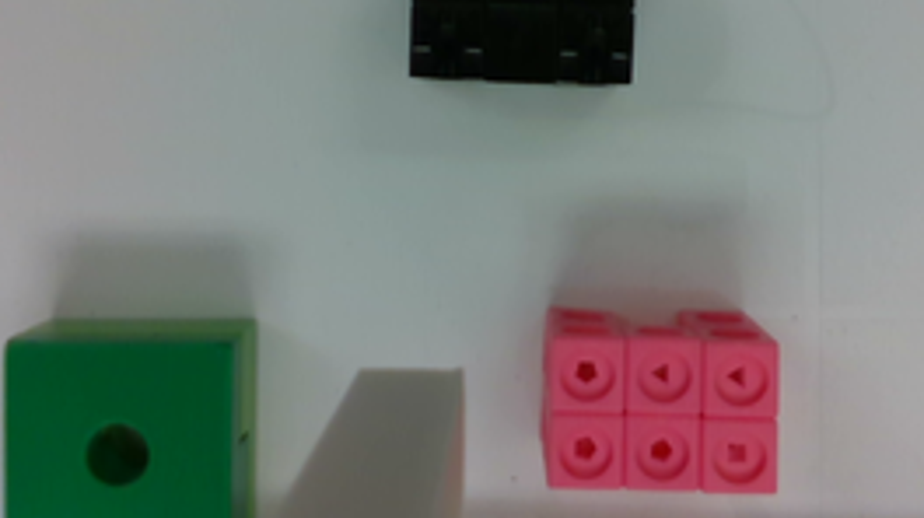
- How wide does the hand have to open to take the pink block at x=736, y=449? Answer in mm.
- 19 mm
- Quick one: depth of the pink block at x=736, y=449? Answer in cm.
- 28.4 cm
